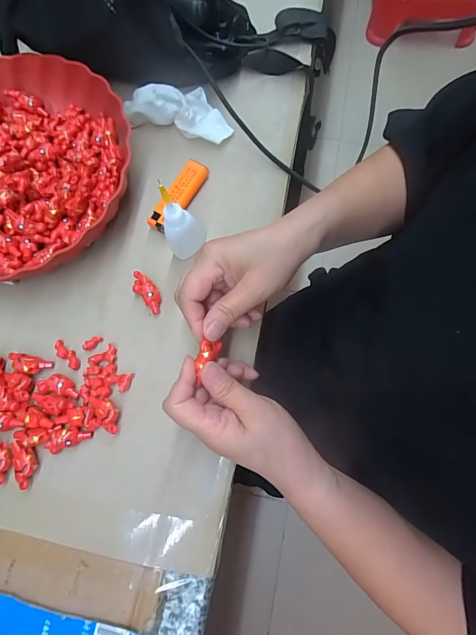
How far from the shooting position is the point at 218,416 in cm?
24.7

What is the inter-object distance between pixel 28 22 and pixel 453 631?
23.62 inches

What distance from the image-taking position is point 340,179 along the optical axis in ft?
1.06

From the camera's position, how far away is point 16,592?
0.879 feet

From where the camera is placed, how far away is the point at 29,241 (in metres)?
0.33

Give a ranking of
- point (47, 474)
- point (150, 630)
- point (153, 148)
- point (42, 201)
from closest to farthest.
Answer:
point (150, 630) → point (47, 474) → point (42, 201) → point (153, 148)

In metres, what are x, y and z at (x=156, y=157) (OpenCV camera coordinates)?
(-0.089, -0.175, 0.374)

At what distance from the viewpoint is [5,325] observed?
32.8cm

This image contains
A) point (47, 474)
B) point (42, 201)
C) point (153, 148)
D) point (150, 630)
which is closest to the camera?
point (150, 630)

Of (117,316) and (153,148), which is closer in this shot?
(117,316)

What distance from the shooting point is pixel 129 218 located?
348 millimetres

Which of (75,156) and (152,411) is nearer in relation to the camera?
(152,411)

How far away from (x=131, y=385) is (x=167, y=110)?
0.943 ft

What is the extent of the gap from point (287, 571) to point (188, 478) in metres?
1.00

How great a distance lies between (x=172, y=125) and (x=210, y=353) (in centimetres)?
27.4

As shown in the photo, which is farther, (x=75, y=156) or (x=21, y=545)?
(x=75, y=156)

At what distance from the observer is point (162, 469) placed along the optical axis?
28.5 cm

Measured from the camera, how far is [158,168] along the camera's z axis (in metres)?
0.37

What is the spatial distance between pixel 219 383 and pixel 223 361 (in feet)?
0.09

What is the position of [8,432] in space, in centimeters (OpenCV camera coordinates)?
(-20.1, 10.1, 30.0)

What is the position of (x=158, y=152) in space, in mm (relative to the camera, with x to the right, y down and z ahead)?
(-87, -182, 377)

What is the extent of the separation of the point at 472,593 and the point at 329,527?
0.09m

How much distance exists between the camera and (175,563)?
0.893 ft
